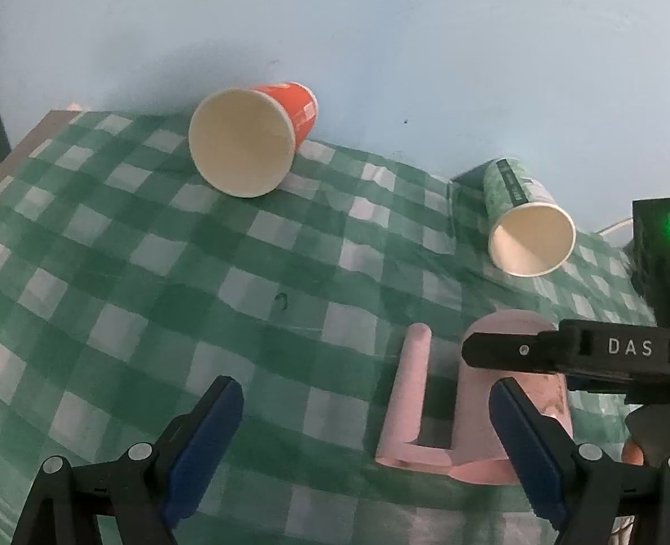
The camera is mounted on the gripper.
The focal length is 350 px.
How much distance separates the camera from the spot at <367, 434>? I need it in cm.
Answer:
around 18.6 cm
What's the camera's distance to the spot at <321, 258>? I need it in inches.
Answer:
around 10.0 in
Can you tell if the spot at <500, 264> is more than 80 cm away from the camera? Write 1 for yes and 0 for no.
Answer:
0
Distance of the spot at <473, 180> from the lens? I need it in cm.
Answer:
around 38.9 cm
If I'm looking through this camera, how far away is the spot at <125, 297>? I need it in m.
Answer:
around 0.190 m
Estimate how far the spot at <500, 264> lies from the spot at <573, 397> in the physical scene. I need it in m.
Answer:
around 0.147 m
